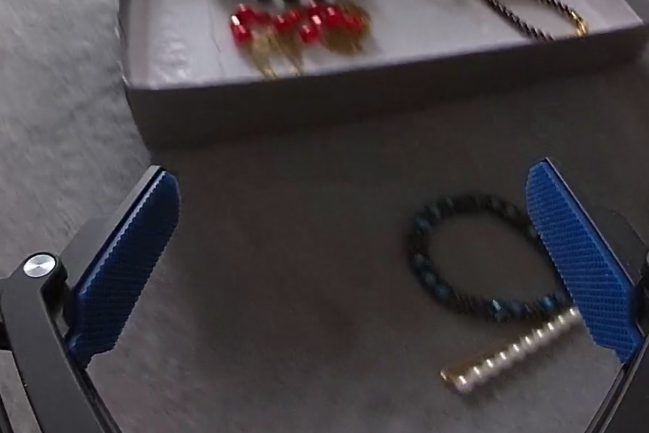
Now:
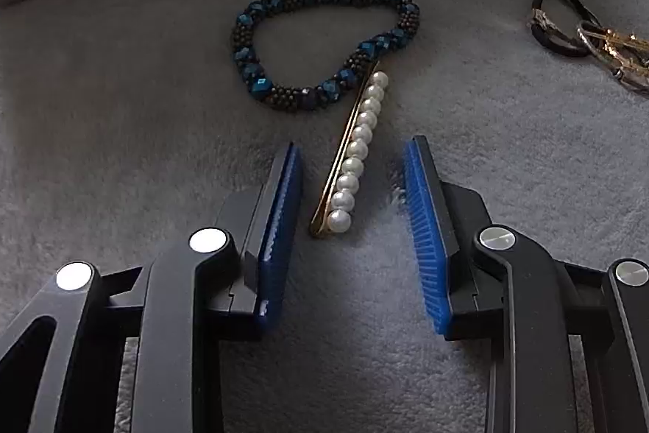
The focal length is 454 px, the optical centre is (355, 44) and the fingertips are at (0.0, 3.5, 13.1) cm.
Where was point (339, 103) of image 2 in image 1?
[511, 325]
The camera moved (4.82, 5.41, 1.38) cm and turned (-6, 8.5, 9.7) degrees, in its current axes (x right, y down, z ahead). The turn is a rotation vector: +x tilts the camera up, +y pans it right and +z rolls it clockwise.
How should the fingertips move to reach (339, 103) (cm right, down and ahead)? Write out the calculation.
Same point in image 1: (511, 325)
Lens distortion: too large to triangulate
Estimated depth ≈ 13.6 cm
Right of the camera = (x - centre x) × depth / focal length = (339 - 355) × 13.6 / 454 = -0.5 cm
Down from the camera = (y - centre y) × depth / focal length = (103 - 44) × 13.6 / 454 = 1.8 cm
From the fingertips = (right, down, depth) - fingertips = (-0.5, 1.8, 13.6) - (0.0, 3.5, 13.1) = (-0.5, -1.7, 0.5) cm
Between the fingers? maybe
